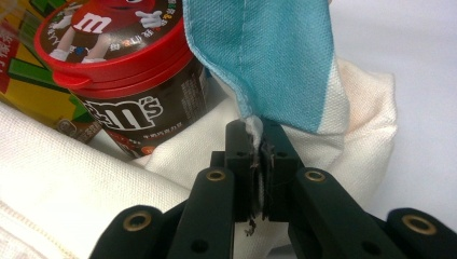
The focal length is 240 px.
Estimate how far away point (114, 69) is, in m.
0.081
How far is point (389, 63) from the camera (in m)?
0.181
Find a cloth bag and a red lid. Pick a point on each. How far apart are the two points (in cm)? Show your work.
Cloth bag: pixel (69, 186), depth: about 10.5 cm
Red lid: pixel (121, 35), depth: about 8.5 cm
Difference in the image plane: about 6.8 cm
Depth difference = 10.5 - 8.5 = 2.0 cm
Straight-line distance = sqrt(difference in the image plane^2 + depth difference^2) = sqrt(6.8^2 + 2.0^2) = 7.1 cm
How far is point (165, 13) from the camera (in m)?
0.092
